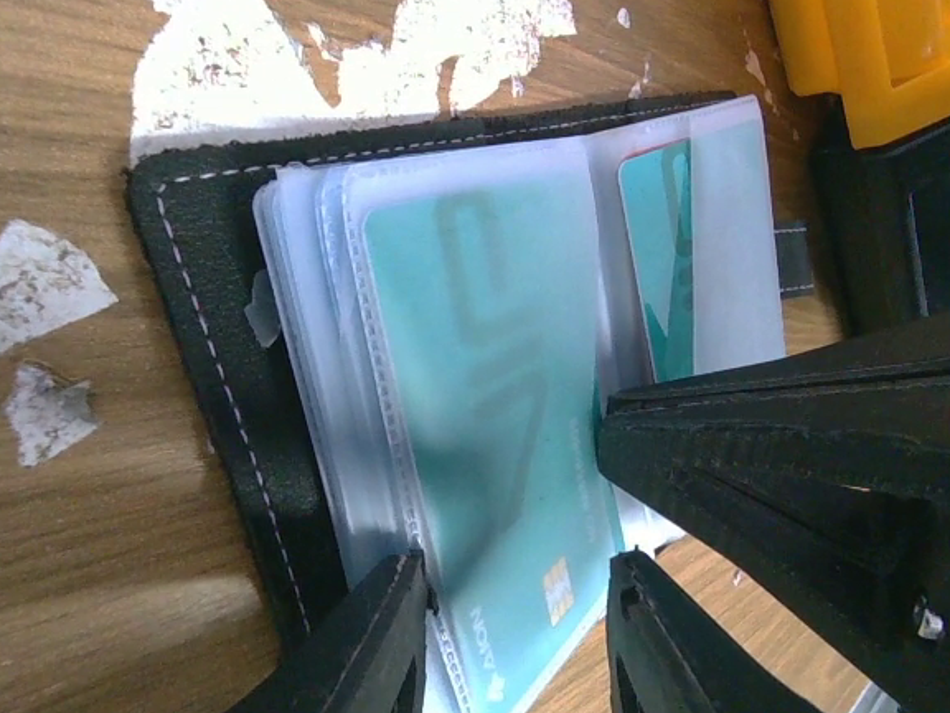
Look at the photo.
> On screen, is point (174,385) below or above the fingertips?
above
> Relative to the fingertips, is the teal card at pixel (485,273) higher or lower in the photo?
higher
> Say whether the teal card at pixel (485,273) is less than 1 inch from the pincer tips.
no
